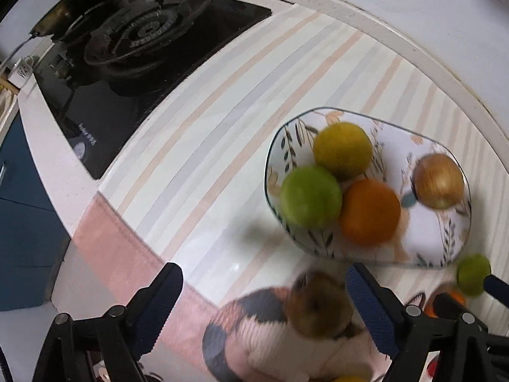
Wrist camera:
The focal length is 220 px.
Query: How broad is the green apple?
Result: around 5.4 cm
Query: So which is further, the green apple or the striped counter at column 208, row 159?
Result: the striped counter
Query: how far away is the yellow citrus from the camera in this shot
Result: around 18.2 cm
